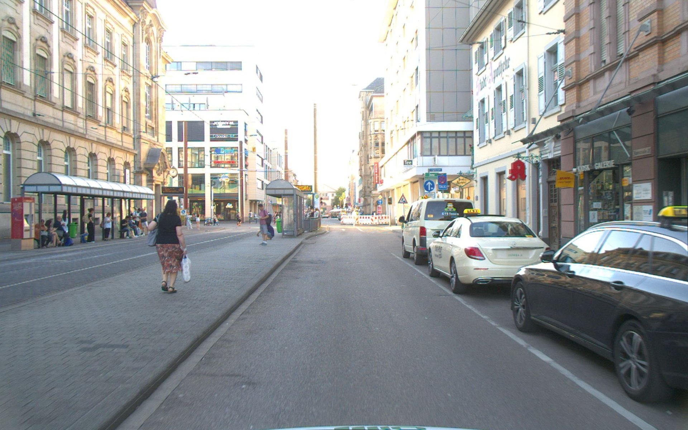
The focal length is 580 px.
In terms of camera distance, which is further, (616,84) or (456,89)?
(456,89)

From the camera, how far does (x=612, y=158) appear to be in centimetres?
1500

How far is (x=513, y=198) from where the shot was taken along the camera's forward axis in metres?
24.1

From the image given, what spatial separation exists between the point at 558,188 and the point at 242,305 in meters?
13.7

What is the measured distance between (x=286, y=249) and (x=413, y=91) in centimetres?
3588

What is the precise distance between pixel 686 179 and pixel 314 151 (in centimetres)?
5232

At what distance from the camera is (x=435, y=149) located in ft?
147

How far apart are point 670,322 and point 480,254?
6287 millimetres

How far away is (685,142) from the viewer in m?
11.9

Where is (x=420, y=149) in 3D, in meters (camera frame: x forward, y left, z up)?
(44.91, -5.52, 4.59)

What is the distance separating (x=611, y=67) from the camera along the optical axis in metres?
15.4

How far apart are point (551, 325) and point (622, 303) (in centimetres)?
194

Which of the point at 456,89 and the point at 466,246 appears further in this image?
the point at 456,89

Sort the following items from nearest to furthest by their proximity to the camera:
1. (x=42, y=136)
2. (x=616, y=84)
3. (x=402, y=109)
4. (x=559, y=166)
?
1. (x=616, y=84)
2. (x=559, y=166)
3. (x=42, y=136)
4. (x=402, y=109)

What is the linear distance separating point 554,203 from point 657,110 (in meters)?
7.54

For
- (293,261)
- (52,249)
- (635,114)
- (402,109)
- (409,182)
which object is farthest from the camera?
(402,109)

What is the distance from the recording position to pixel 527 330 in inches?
306

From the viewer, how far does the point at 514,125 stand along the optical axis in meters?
23.6

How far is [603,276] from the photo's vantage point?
5.69 m

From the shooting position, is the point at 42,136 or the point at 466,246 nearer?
the point at 466,246

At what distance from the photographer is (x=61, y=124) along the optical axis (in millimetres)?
35579

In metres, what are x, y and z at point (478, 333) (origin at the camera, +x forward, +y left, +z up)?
(7.56, -1.68, -1.52)

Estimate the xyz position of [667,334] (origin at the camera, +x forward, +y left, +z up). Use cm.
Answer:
(449, -246, -91)
